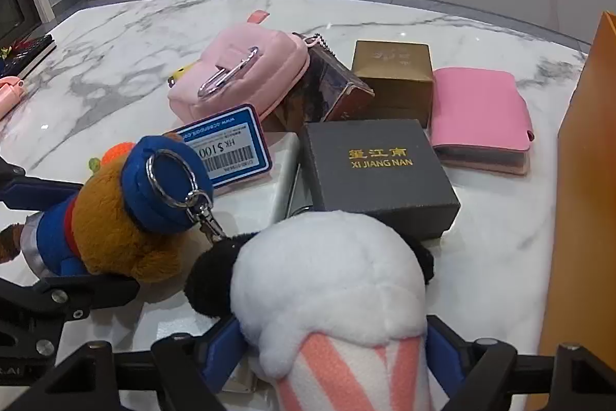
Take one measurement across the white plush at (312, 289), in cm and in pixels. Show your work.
Physical size ≈ 5.7 cm
Opposite edges: (234, 313), (415, 258)
Apparent size = √((415 − 234)² + (313 − 258)²) = 189 px
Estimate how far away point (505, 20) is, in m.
1.279
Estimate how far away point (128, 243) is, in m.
0.138
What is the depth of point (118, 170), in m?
0.140
